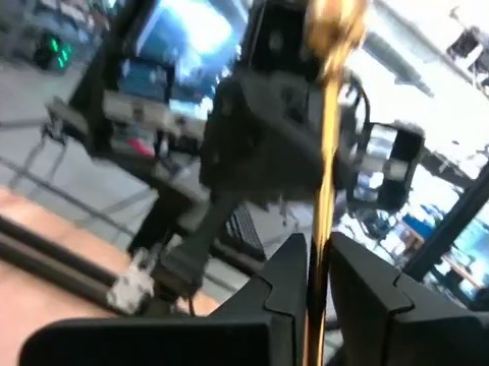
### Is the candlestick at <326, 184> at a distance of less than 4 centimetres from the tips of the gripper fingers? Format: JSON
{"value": true}

